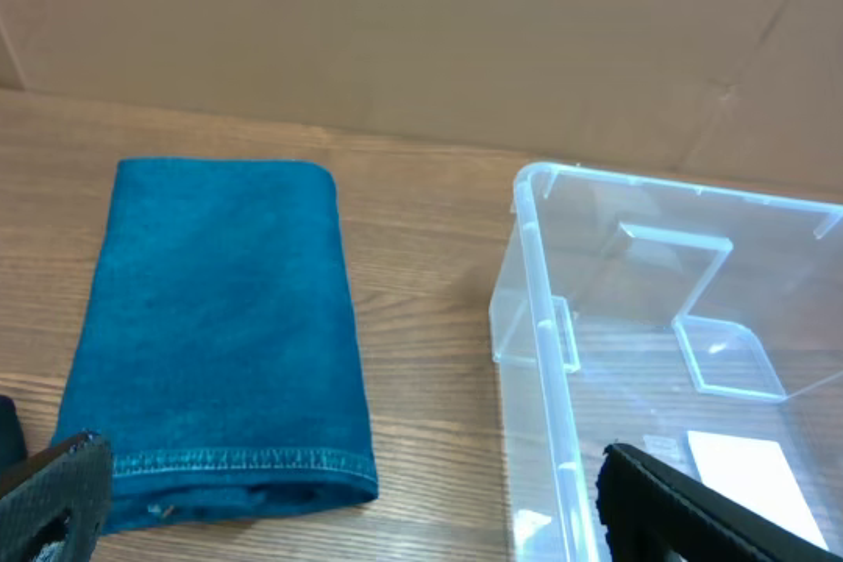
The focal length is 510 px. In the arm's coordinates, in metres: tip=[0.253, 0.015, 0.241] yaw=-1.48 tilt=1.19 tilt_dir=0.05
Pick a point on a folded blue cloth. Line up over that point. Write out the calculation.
Folded blue cloth: at (227, 313)
Going straight down, the gripper lands: below the image
Offset right in the image ~ -0.069 m
Offset up in the image ~ 0.180 m
Image right, in the arm's axes = (cos(yaw), sin(yaw)) = (cos(-1.48), sin(-1.48)) = (0.091, -0.996)
Image up, in the arm's axes = (-sin(yaw), cos(yaw)) = (0.996, 0.091)
Move = offset right * image right + offset up * image up = -0.069 * (0.091, -0.996) + 0.180 * (0.996, 0.091) = (0.173, 0.085) m
New position = tip + move = (0.253, 0.015) + (0.173, 0.085) = (0.426, 0.100) m
Length of the move = sqrt(0.173**2 + 0.085**2) = 0.193 m
Lined up before the move (within 0.02 m)? 0.193 >= 0.02, so no
